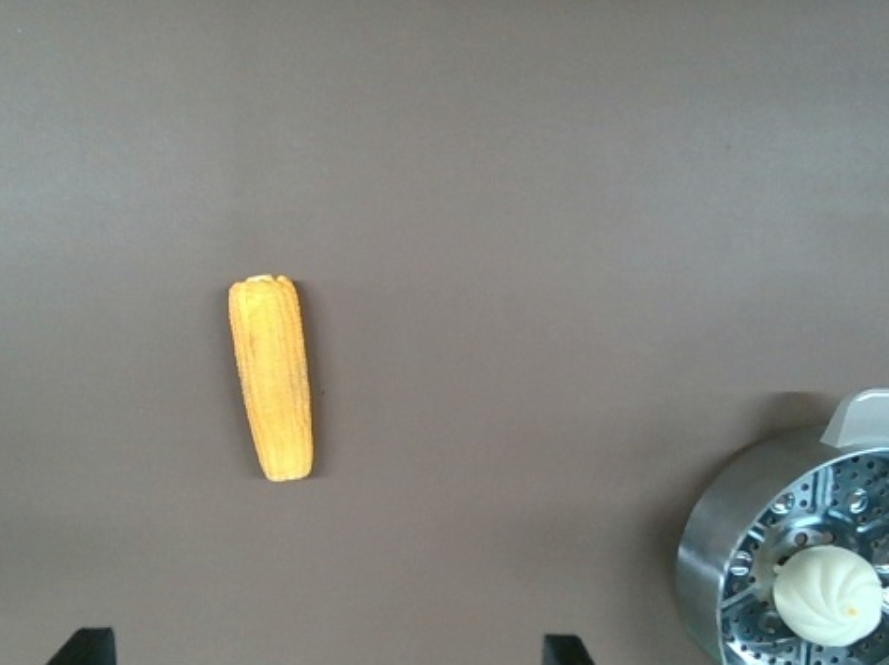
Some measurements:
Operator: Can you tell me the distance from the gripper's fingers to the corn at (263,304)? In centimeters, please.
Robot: About 38.2 centimeters.
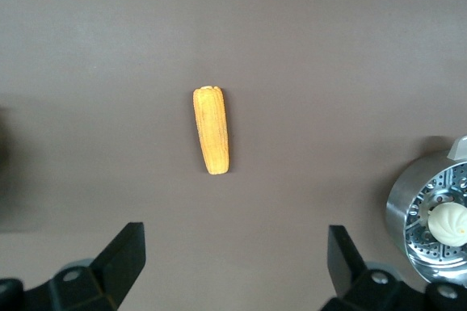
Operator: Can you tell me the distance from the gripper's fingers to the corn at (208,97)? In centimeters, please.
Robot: About 38.0 centimeters.
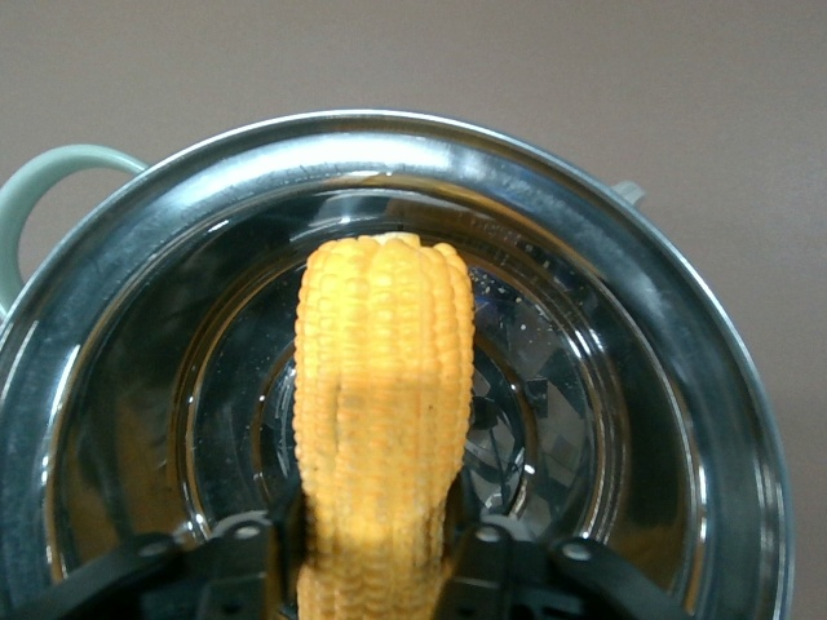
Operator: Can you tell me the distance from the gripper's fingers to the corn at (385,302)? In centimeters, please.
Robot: About 7.4 centimeters.
